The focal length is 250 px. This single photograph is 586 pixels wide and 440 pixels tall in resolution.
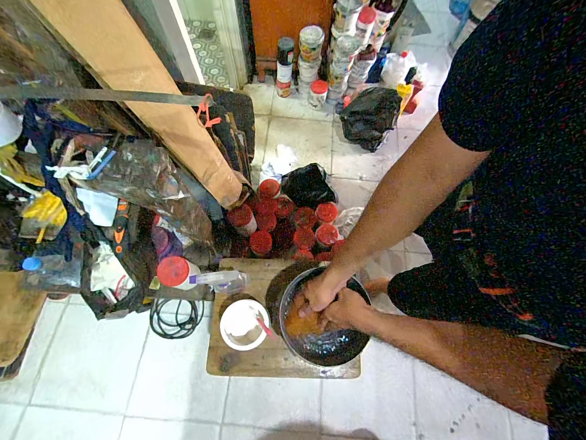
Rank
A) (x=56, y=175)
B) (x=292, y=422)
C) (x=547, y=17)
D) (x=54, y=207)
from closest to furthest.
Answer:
1. (x=547, y=17)
2. (x=56, y=175)
3. (x=54, y=207)
4. (x=292, y=422)

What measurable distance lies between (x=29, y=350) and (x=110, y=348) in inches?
13.87

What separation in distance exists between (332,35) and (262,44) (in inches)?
16.37

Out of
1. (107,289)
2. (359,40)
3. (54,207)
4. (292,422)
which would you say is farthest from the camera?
(359,40)

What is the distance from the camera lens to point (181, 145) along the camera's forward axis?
2.627ft

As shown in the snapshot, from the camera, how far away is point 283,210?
122.3 centimetres

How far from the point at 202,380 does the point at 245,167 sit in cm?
96.4

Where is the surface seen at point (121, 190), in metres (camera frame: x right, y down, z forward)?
(-0.376, -0.066, 0.554)

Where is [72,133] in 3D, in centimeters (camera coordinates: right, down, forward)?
(-46.0, -18.0, 52.8)

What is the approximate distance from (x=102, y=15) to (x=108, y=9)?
0.019 meters

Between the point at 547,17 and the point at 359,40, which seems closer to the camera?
the point at 547,17

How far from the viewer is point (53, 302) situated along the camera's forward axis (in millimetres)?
1196

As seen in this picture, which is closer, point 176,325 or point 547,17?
point 547,17

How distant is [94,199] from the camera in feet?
1.929

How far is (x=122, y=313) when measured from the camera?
25.84 inches

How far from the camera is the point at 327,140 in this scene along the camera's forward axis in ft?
5.133

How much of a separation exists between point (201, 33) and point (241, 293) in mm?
2229

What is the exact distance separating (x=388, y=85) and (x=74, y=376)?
83.10 inches

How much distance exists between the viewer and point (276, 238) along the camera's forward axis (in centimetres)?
118.9

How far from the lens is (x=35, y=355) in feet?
3.648

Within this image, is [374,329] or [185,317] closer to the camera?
[374,329]

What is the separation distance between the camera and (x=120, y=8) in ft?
1.859

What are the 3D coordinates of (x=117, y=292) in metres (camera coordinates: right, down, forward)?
(-0.490, 0.202, 0.705)
